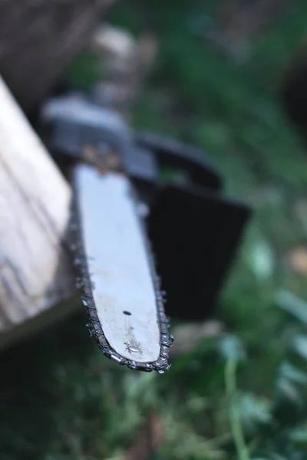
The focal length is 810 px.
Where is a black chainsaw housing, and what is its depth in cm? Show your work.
Location: (171, 205)
Edge pixels: (79, 98), (223, 282)
Apparent size = sqrt((223 - 79)^2 + (282 - 98)^2) = 234 px
Real size ≈ 30.5 cm
Depth = focal length * real size / apparent size = 810 * 30.5 / 234 = 105.6 cm
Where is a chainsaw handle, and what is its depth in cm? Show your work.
Location: (181, 158)
Edge pixels: (136, 133), (221, 182)
Apparent size = sqrt((221 - 136)^2 + (182 - 133)^2) = 98 px
Real size ≈ 14.2 cm
Depth = focal length * real size / apparent size = 810 * 14.2 / 98 = 117.4 cm
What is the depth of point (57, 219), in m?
0.885
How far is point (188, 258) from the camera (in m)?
1.054
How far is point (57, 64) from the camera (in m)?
1.290
